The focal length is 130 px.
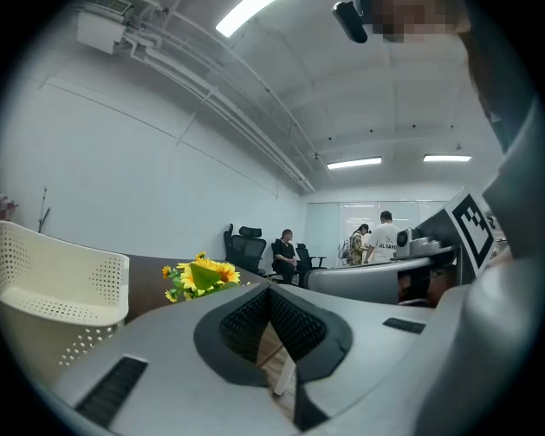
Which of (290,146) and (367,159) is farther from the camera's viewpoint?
(290,146)

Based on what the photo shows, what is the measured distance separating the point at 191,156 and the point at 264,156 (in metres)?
1.71

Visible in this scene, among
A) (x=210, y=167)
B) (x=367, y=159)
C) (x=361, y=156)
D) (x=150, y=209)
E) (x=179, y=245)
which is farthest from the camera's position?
(x=361, y=156)

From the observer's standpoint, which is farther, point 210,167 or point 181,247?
point 210,167

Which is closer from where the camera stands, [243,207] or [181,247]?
[181,247]

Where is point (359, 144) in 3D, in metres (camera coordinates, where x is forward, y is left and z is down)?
(2.487, -2.026, -1.712)

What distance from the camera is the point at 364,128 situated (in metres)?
2.31

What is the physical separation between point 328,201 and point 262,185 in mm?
2104

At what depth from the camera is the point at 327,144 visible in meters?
2.94

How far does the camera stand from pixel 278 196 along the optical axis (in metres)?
3.30

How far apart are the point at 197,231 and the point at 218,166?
3.589ft

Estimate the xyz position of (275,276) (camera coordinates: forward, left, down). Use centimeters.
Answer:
(276.9, -5.9, 129.3)

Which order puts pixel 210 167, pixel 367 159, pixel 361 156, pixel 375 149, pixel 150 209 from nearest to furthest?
pixel 150 209, pixel 210 167, pixel 367 159, pixel 375 149, pixel 361 156

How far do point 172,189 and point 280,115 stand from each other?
2633 mm

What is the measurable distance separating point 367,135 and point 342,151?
770mm

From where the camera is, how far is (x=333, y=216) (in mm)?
3586

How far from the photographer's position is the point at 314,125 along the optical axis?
8.501 ft

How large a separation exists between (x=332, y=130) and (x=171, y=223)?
369.1 cm

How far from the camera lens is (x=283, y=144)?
314.4cm

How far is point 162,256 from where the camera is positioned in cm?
138.0

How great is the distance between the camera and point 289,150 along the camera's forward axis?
3.35 meters

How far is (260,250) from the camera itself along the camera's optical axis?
174.2 cm

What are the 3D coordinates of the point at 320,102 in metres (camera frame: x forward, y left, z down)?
(2.018, -0.961, -2.302)
